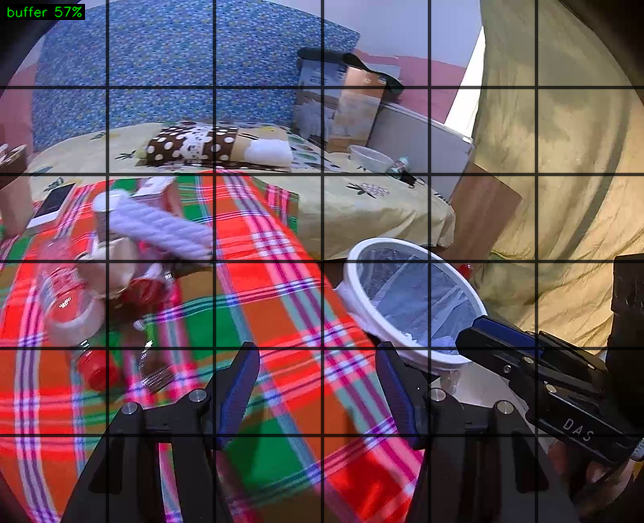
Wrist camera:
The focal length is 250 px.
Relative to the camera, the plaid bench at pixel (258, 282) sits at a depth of 24.4 centimetres.
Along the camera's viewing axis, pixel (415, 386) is 8.0 centimetres out.
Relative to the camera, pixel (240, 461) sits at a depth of 12.1 centimetres.
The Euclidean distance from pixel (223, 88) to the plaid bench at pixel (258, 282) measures 135.2 centimetres.
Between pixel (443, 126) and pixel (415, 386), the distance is 127.9 centimetres.
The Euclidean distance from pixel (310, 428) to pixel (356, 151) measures 128.1 centimetres.
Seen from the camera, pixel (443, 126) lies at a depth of 91.2 centimetres.
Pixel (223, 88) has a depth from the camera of 96.2 centimetres.
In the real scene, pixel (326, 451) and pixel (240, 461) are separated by 6.0 centimetres, point to point.
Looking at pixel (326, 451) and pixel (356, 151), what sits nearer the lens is pixel (326, 451).
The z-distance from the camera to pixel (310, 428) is 15.5 centimetres.
